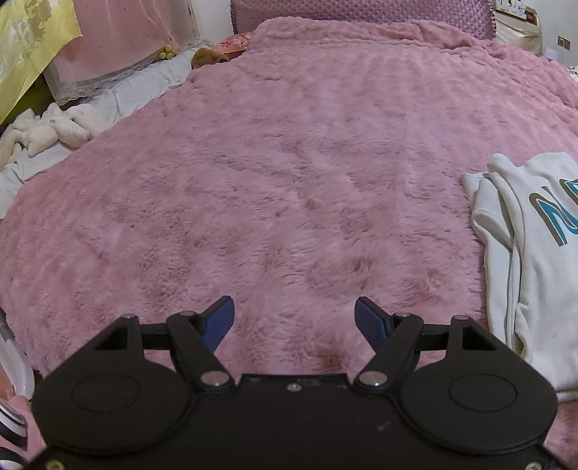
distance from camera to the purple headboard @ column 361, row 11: 1328 millimetres
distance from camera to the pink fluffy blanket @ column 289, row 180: 343 millimetres
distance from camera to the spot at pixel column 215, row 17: 1425 millimetres
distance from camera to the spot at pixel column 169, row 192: 372 millimetres
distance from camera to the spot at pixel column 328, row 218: 285 millimetres
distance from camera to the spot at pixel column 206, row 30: 1388 millimetres
